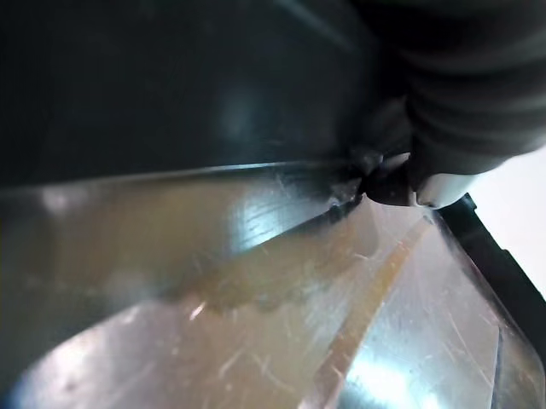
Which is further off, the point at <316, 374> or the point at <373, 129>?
point at <373, 129>
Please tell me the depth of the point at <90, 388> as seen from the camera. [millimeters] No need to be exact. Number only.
47
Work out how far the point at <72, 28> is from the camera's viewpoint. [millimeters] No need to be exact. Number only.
40
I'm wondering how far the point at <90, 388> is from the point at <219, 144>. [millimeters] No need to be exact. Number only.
61
